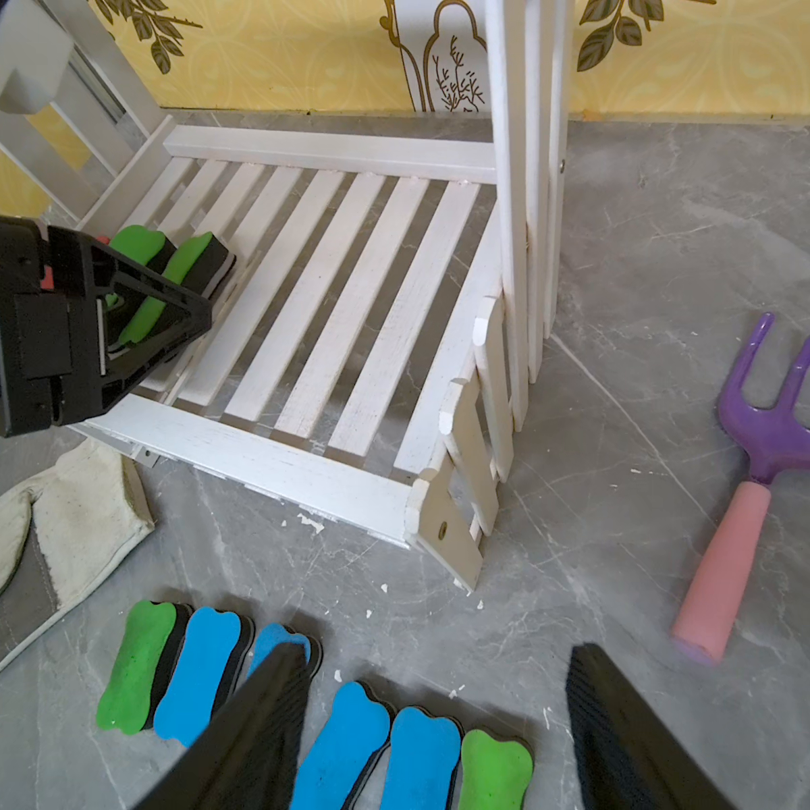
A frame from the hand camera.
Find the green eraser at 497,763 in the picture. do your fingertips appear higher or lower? higher
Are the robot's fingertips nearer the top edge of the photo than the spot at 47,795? yes
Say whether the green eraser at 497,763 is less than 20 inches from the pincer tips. yes
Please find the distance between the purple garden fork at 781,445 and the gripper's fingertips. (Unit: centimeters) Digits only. 29.7
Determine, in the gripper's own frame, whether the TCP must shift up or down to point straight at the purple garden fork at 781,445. down
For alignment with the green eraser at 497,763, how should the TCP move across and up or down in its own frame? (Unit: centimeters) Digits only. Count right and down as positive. [3.5, 17.3]
